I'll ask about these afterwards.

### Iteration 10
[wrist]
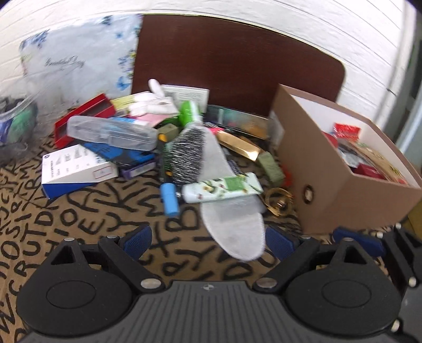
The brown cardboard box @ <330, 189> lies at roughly 19 centimetres from the camera.

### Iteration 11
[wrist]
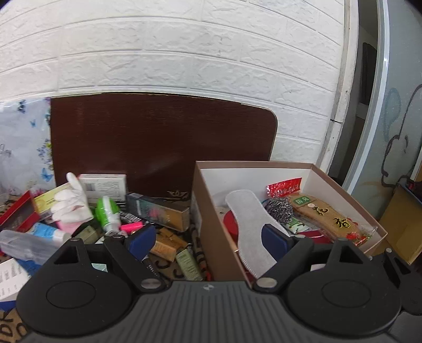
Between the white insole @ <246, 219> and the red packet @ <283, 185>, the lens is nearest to the white insole.
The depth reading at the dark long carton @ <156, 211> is 33 centimetres.
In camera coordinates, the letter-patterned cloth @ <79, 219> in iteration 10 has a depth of 20 centimetres.
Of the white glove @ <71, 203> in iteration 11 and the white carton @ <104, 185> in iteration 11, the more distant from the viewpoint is the white carton.
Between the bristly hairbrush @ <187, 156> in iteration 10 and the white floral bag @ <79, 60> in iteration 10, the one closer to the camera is the bristly hairbrush.
